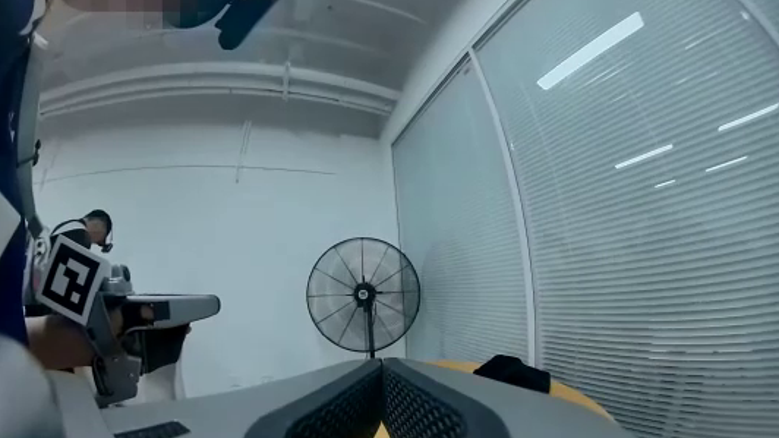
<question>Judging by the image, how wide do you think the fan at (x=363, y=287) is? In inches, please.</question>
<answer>Approximately 29.0 in.</answer>
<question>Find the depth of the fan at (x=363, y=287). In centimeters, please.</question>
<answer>It's 144.2 cm away.</answer>
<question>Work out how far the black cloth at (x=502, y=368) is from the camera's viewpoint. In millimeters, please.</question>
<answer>Looks like 560 mm.</answer>
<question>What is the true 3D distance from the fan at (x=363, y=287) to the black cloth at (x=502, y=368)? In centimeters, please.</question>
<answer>Close to 102.1 cm.</answer>
